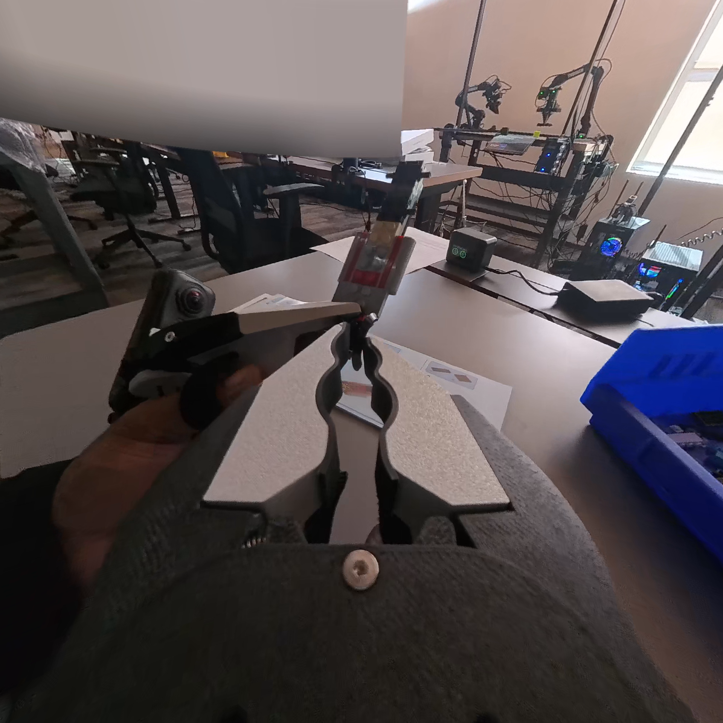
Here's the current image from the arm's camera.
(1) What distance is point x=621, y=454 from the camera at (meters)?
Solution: around 0.26 m
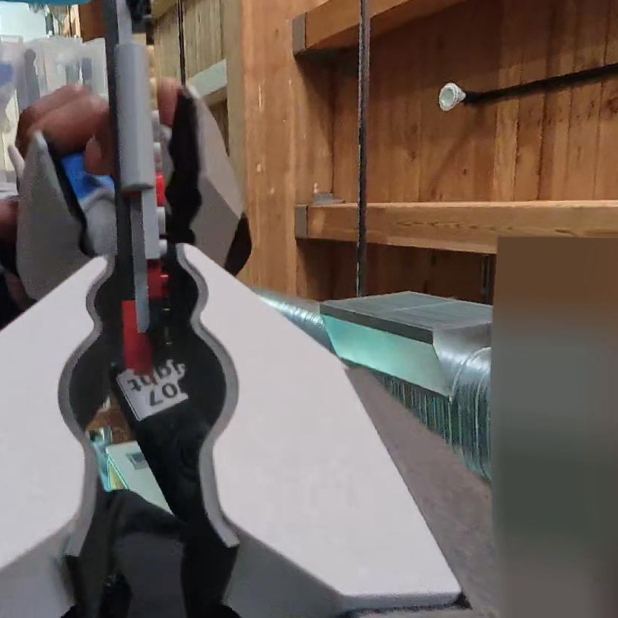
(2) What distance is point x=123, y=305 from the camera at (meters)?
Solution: around 0.14 m
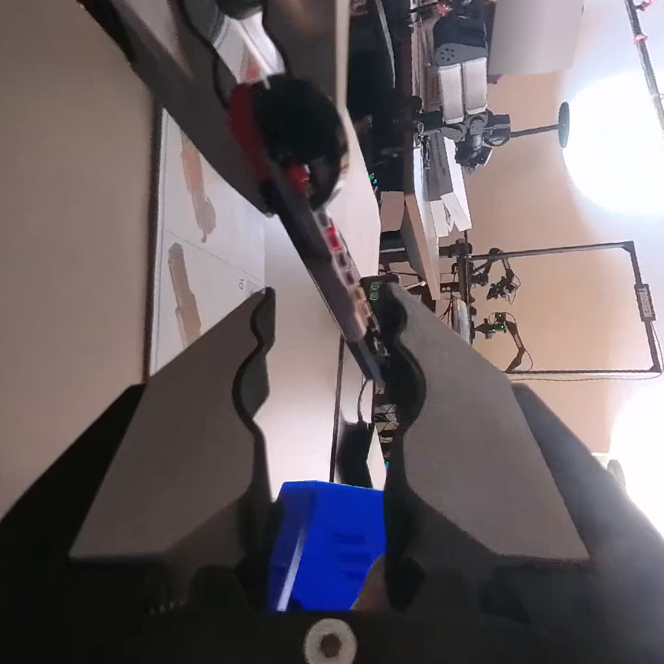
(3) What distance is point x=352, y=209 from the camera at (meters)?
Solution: around 0.64 m
